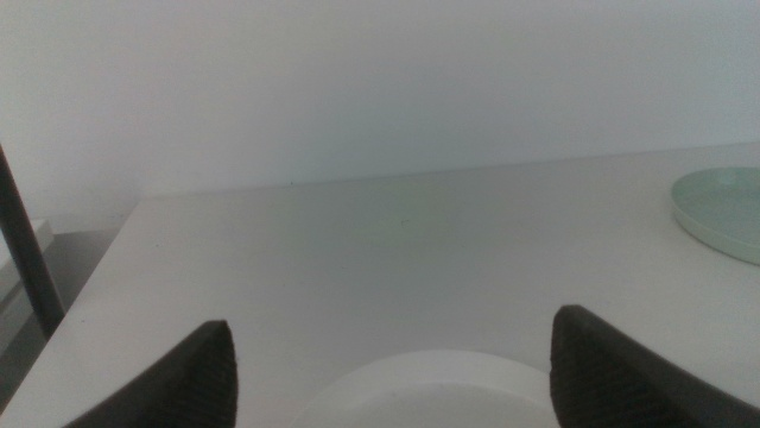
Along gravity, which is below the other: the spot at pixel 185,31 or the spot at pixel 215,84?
the spot at pixel 215,84

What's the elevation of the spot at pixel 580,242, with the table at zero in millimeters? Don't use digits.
zero millimetres

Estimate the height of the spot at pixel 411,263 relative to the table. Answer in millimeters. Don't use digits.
zero millimetres

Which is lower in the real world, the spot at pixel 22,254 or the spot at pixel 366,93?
the spot at pixel 22,254

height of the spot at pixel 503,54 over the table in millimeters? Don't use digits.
one hundred thirty-nine millimetres

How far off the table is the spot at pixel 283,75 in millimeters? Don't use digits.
one hundred thirty-six millimetres

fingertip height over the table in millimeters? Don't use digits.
one hundred seventy-four millimetres

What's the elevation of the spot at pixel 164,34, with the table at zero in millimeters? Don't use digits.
one hundred eighty-eight millimetres

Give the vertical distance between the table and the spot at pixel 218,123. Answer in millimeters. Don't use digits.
eighty-eight millimetres

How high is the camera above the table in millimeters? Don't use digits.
two hundred fifty-five millimetres

